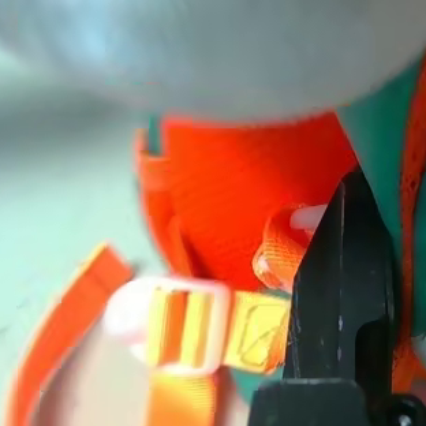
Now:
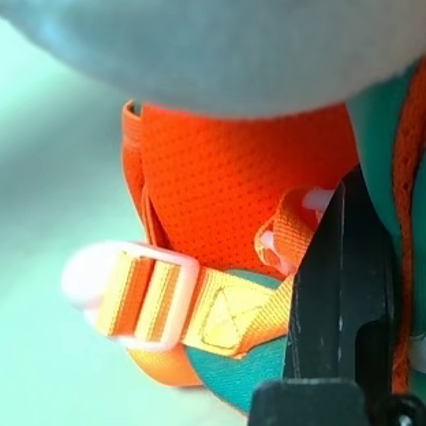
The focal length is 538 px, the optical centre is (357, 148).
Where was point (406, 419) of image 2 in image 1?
on the gripper
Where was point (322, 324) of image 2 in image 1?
on the gripper
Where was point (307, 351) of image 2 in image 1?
on the gripper
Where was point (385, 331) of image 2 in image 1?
on the gripper
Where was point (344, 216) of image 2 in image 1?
on the gripper
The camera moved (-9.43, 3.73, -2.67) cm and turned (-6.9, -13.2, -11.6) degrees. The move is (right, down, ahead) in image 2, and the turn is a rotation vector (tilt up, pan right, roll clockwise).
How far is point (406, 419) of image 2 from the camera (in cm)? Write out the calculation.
Match in image 1: it moves with the camera, so can't triangulate
Depth ≈ 6.3 cm
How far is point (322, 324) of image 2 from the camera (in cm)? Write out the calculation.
Match in image 1: it moves with the camera, so can't triangulate
Depth ≈ 7.8 cm
